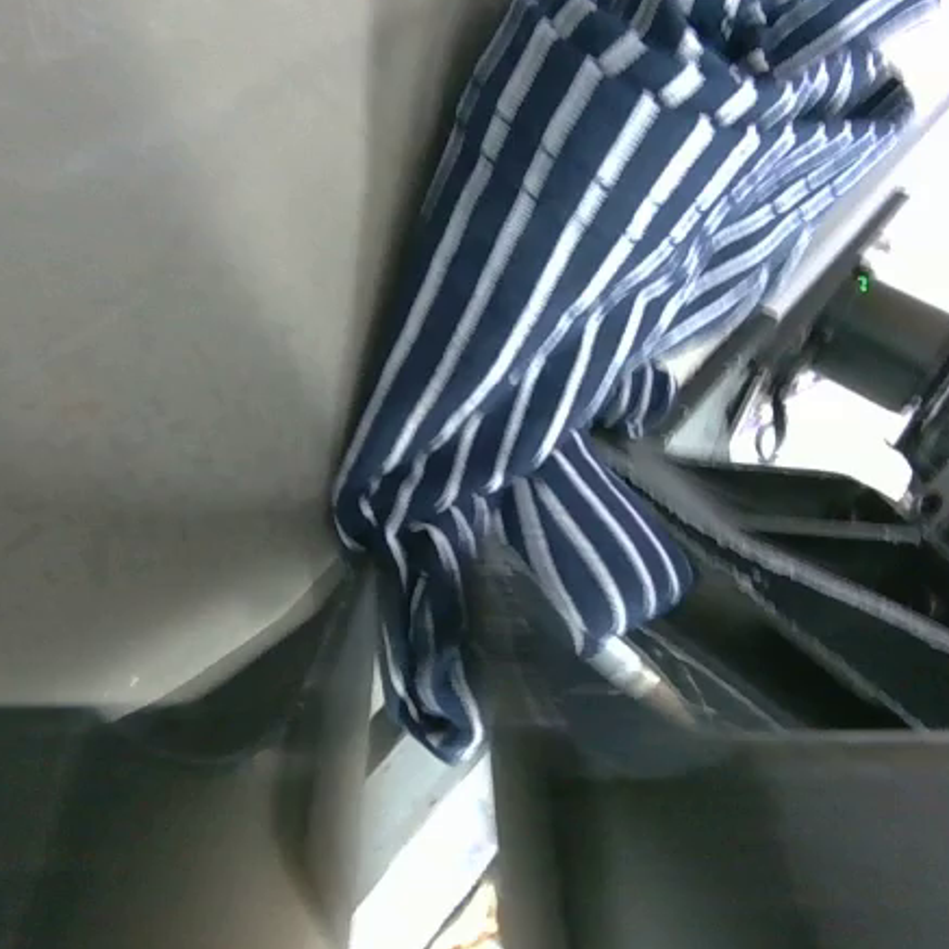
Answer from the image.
distance gripper fingertips→the striped cloth located at (665, 118)?
Options: 144 millimetres | 83 millimetres
83 millimetres
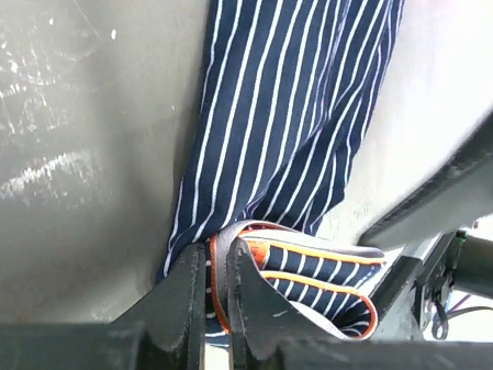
distance gripper fingertips→the striped cloth located at (307, 2)?
Options: 145 millimetres | 97 millimetres
97 millimetres
